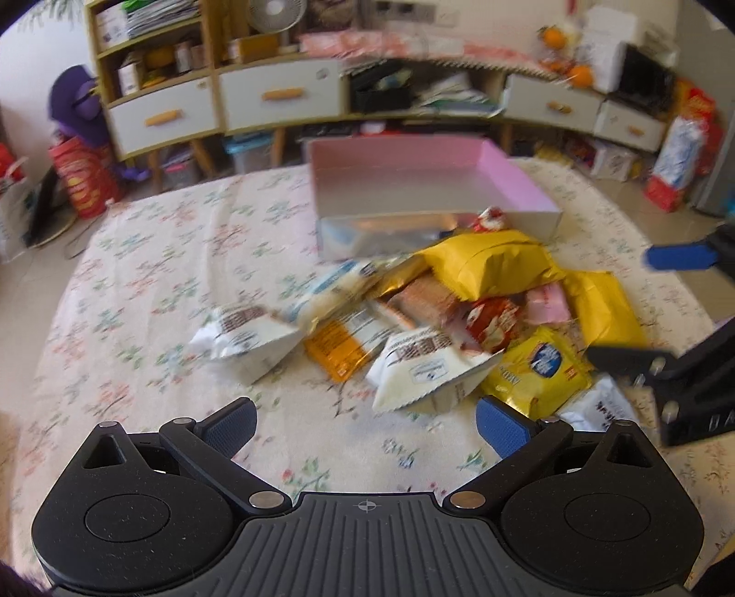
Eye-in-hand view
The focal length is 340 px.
Weighing the spot at pixel column 502, row 414 against the white triangular packet seen at column 423, row 372 for camera distance, the nearer is the spot at pixel column 502, row 414.
The distance from the camera to the table stand white-drawered wooden cabinets seen at column 216, row 106 is 82 cm.
The camera is separated from the flower-printed tablecloth seen at column 161, row 285 by 30 cm.
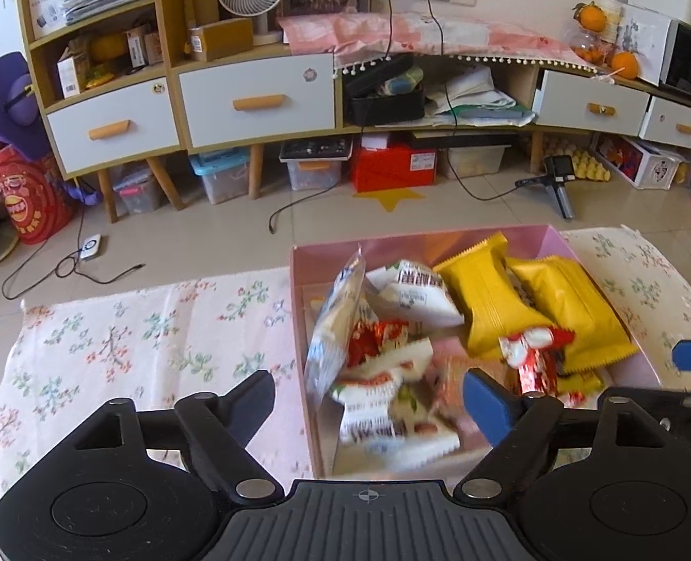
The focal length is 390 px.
Weighing the spot at pixel column 431, row 142 against the long cabinet seen at column 256, row 98 for camera distance, the nearer is the long cabinet seen at column 256, row 98.
The distance from the camera to the spot at pixel column 665, row 106 is 86 cm.
The camera is separated from the spot at pixel column 193, row 205 by 103 cm.
